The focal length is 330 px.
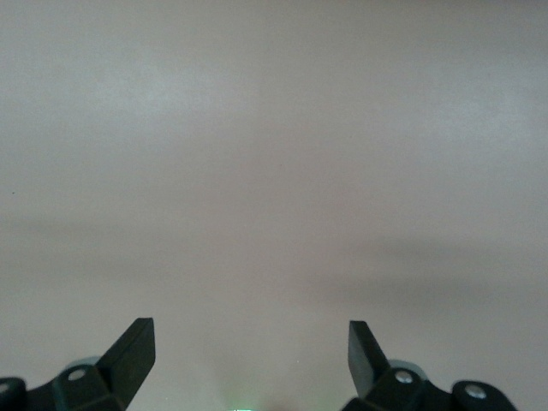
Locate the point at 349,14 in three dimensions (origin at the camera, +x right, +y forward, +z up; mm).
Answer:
(120, 534, 312)

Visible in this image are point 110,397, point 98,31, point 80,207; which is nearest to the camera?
point 110,397

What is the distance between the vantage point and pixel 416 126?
560 mm

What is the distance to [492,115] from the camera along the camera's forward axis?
552 mm

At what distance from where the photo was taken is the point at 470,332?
0.616 metres

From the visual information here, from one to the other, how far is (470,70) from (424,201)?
0.228 m

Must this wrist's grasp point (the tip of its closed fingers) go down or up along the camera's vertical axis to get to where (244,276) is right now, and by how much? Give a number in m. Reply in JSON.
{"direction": "down", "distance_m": 0.070}

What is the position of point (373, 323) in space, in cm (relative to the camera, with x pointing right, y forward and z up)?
(18.4, 62.1, -21.9)

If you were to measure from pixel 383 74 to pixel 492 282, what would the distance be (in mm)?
422

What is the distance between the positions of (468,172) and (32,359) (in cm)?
90.5

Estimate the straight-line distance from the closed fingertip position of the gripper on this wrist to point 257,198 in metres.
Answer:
0.433

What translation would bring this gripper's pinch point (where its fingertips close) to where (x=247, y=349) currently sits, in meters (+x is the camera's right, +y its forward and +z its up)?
(-0.046, 0.476, -0.217)

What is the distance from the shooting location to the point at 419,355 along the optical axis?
0.629 meters

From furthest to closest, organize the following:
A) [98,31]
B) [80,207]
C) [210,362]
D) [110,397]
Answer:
1. [210,362]
2. [80,207]
3. [98,31]
4. [110,397]

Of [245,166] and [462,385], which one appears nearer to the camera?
[462,385]

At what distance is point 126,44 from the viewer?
0.555m

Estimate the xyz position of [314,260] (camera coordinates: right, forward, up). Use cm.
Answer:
(7.0, 60.5, -9.8)

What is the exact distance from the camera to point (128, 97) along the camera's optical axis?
56.8 cm

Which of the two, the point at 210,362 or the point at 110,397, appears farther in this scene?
the point at 210,362

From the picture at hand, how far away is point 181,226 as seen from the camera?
0.603m

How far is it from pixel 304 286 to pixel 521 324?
1.342 feet

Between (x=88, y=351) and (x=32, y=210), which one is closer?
(x=32, y=210)

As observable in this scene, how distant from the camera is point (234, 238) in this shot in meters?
0.603

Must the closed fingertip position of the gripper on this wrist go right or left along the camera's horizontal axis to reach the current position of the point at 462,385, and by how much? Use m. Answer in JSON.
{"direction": "right", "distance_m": 0.067}

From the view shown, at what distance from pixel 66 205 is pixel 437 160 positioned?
2.197 feet

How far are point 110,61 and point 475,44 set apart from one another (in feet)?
1.999

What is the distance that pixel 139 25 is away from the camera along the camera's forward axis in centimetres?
54.9
